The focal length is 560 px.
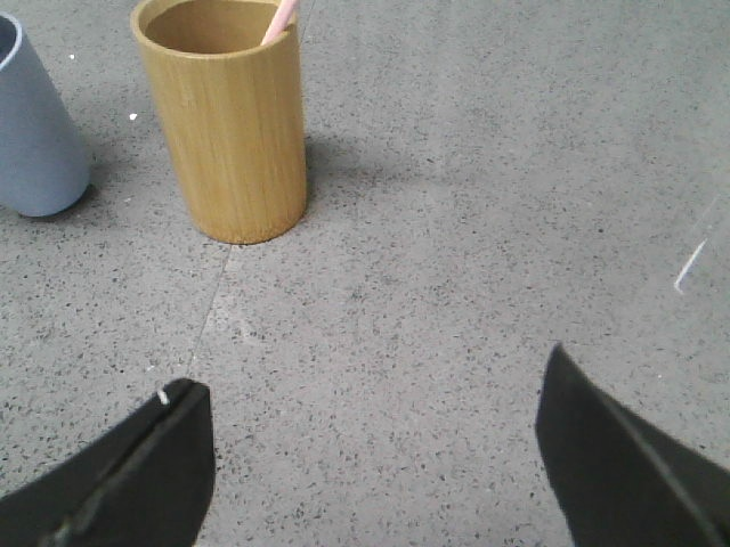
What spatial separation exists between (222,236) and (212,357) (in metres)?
0.08

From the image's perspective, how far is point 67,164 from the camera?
0.36m

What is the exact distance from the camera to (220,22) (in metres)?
0.32

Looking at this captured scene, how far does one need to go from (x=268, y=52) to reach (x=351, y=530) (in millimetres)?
225

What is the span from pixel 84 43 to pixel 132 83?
0.08m

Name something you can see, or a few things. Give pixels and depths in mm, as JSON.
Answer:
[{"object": "cylinder", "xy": [227, 127], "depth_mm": 291}]

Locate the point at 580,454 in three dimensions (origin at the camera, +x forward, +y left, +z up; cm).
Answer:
(9.5, -3.7, -3.3)

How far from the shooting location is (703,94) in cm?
47.4

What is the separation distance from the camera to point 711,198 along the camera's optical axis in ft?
1.29

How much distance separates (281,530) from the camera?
25.4 centimetres

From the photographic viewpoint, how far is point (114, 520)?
0.08 meters

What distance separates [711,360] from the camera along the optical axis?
1.023 feet

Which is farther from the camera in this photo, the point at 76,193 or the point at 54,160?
the point at 76,193

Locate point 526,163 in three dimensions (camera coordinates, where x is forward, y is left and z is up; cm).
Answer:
(41.5, -12.1, 7.1)

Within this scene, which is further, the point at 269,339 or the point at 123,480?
the point at 269,339

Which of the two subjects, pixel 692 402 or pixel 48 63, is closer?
pixel 692 402

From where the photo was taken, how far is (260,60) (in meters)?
0.27

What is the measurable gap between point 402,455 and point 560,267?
0.16m
